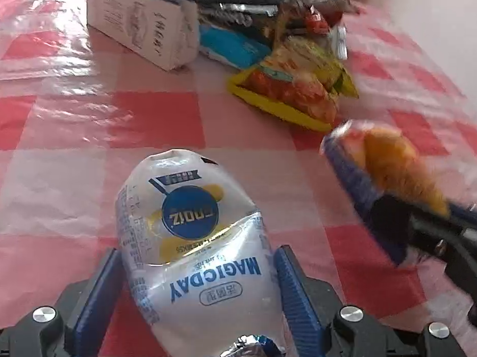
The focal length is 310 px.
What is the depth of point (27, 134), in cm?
17.1
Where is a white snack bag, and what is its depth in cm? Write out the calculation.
Location: (198, 249)
Opposite edges: (127, 281), (268, 244)
Span in pixels = √((268 - 127)² + (281 - 244)²) = 146 px
Actual span ≈ 5.3 cm
Distance from the camera = focal length · actual span / span in pixels = 310 · 5.3 / 146 = 11.3 cm
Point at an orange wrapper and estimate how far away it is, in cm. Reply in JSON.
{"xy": [392, 168], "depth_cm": 12.7}
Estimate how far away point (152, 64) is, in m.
0.23
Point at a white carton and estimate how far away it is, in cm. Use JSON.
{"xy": [142, 25], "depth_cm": 21.6}
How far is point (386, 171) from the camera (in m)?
0.13
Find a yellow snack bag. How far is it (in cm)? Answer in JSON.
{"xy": [295, 86], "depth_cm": 18.5}
